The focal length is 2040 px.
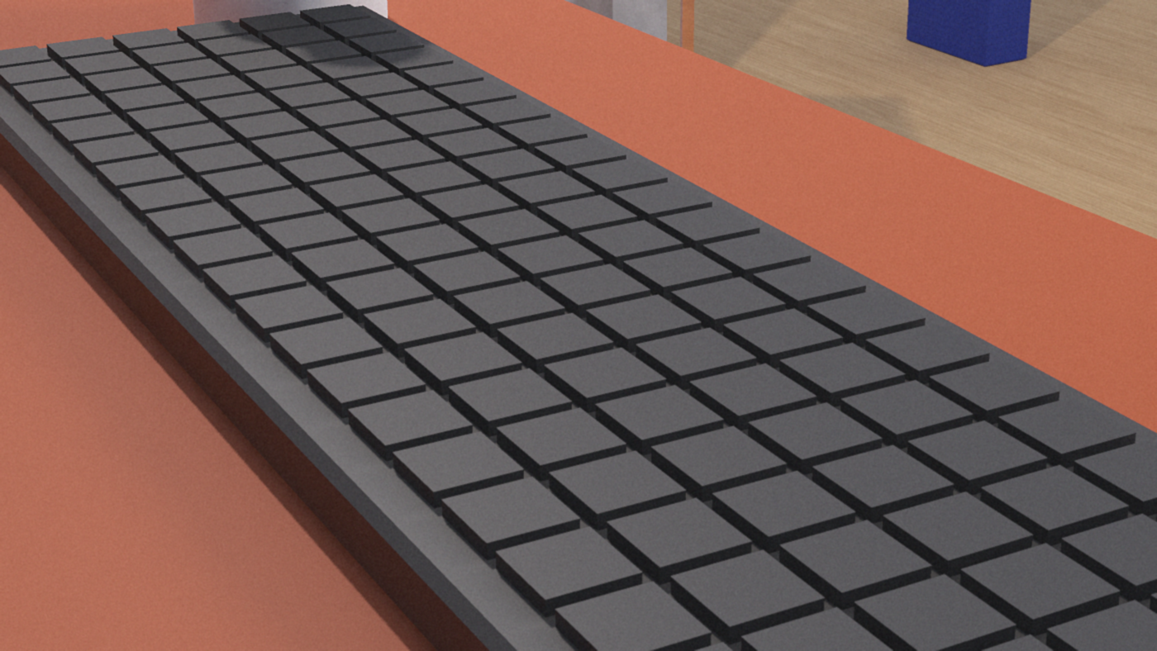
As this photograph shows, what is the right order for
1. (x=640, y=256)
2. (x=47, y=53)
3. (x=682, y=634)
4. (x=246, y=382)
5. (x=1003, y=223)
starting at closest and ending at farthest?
1. (x=682, y=634)
2. (x=246, y=382)
3. (x=640, y=256)
4. (x=1003, y=223)
5. (x=47, y=53)

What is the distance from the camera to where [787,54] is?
379.0 centimetres

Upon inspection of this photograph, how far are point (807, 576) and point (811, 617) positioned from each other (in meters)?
0.014

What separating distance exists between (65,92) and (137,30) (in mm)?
130

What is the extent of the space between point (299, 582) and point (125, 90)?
0.240 metres

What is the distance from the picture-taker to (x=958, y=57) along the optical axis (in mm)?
3758

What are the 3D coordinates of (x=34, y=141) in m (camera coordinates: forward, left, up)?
(0.501, 0.134, 0.045)

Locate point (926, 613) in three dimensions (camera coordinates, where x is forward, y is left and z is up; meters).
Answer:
(0.287, -0.049, -0.040)

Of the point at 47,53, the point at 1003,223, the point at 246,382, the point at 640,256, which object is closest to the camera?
the point at 246,382

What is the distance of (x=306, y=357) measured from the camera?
0.371m

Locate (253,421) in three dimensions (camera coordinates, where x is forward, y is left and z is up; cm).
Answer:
(36.8, 5.9, -1.7)

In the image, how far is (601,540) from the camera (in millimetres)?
307

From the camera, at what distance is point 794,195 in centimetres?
50.2

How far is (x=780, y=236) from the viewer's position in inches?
17.13

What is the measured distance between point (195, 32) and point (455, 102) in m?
0.105

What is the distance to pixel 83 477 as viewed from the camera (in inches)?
14.34

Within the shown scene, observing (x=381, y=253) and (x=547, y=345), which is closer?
(x=547, y=345)

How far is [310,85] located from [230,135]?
0.123 ft

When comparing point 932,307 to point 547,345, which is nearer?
point 547,345

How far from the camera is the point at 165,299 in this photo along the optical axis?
1.339 ft

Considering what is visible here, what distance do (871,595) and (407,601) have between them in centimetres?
7.1

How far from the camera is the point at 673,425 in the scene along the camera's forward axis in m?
0.343
